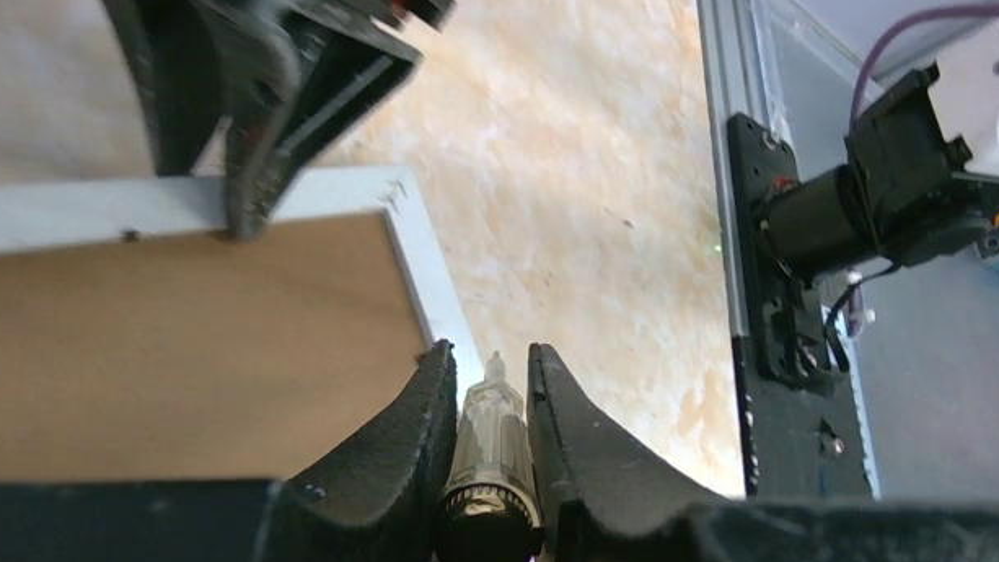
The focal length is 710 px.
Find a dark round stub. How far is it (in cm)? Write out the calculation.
Pixel: (486, 538)
Edges: (437, 554), (530, 521)
Size in the image = √((530 - 437)² + (554 - 521)²) = 99 px
Real size ≈ 1.3 cm
Depth = focal length × real size / size in the image = 710 × 1.3 / 99 = 9.3 cm
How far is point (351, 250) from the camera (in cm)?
25.4
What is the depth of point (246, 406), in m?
0.213
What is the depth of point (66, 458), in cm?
17.9
